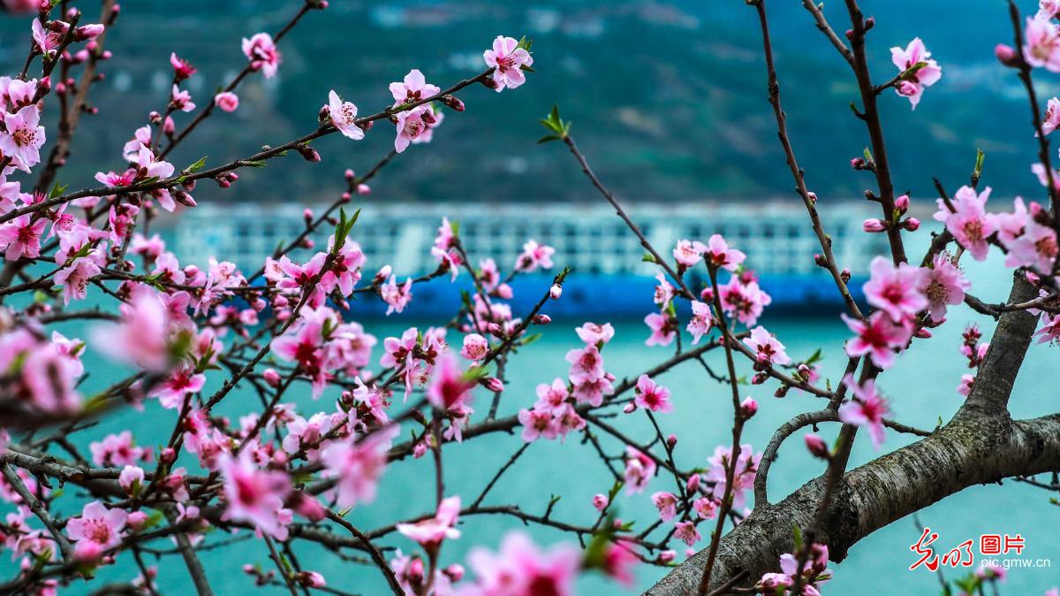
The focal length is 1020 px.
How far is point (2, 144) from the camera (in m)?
0.414
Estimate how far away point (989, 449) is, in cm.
43.0
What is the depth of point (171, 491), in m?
0.383
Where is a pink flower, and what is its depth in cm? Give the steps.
Location: (524, 569)
Opposite edges: (473, 570), (579, 567)
Apparent size = √((579 − 473)² + (570 − 567)²) = 106 px
Actual size ≈ 3.3 cm
Depth = focal length × actual size / apparent size = 1020 × 3.3 / 106 = 31.8 cm
